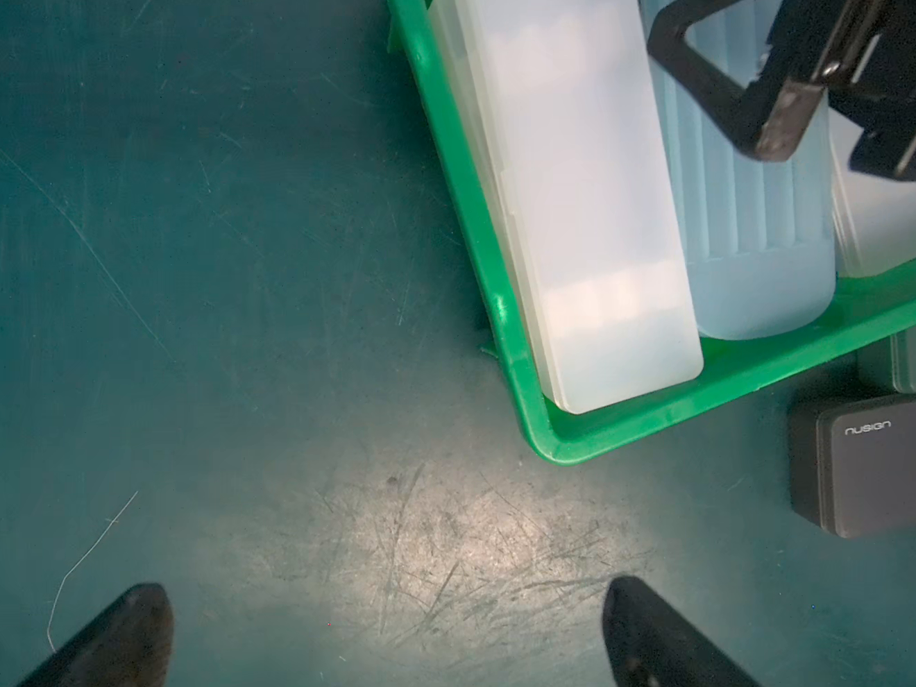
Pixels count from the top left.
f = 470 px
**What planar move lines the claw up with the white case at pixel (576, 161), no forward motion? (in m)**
right 0.080 m and up 0.048 m

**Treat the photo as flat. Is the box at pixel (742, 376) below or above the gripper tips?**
above

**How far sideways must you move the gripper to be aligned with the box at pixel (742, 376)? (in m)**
right 0.157 m

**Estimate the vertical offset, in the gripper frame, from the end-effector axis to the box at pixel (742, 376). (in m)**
down 0.034 m

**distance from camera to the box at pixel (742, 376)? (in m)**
0.209 m

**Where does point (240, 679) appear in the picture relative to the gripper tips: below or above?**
below

